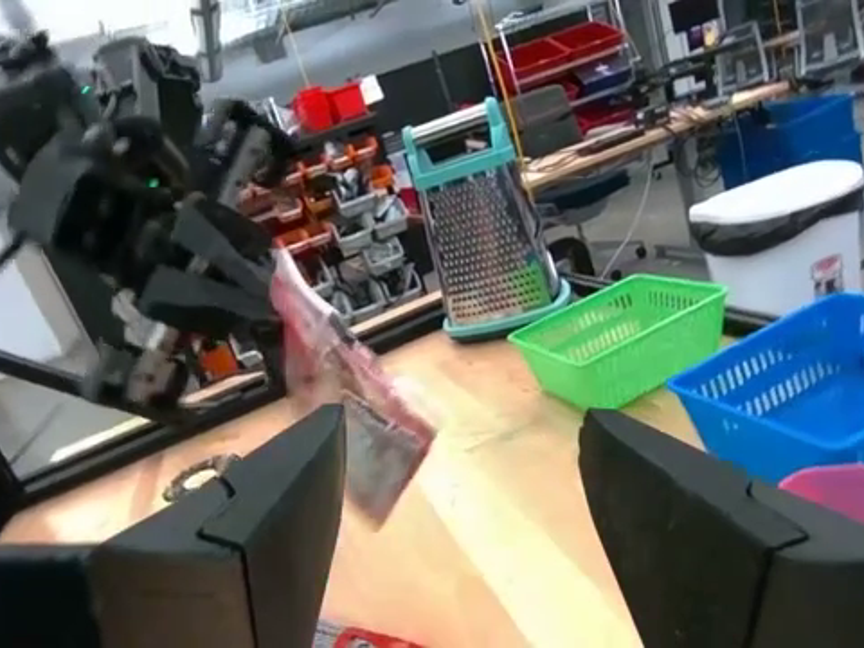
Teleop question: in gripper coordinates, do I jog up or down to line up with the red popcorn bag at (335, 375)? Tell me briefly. Move the gripper down.
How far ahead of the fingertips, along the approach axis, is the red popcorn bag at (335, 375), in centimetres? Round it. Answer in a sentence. In the pointing direction, the distance still to close between the jaws and the red popcorn bag at (335, 375) is 12 cm.
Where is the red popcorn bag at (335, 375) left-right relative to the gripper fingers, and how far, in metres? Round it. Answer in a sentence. The left/right gap between the gripper fingers and the red popcorn bag at (335, 375) measures 0.04 m to the left.
